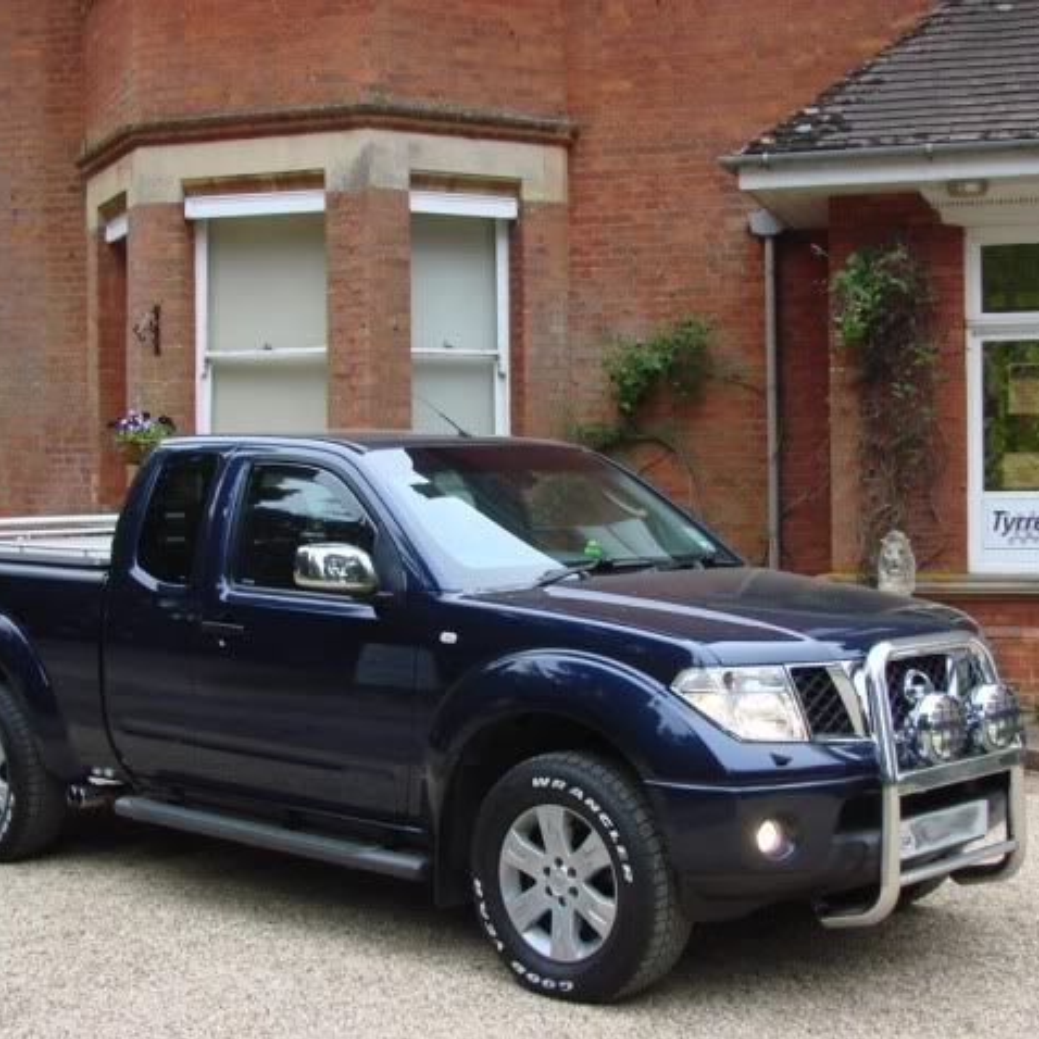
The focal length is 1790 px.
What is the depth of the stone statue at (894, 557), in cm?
1054.7
